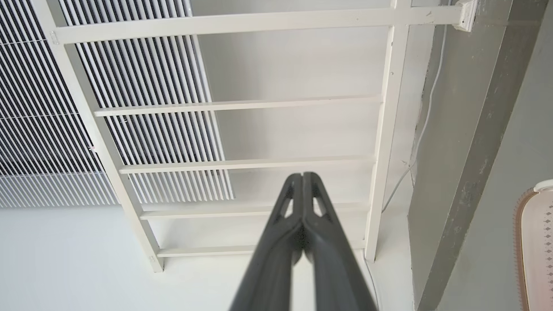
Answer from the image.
The depth of pixel (163,37) is 0.76 meters.
In this image, the depth of the basket at (541,222) is roughly 0.40 meters.
As far as I can tell, pixel (178,227) is 1.13 meters from the camera.
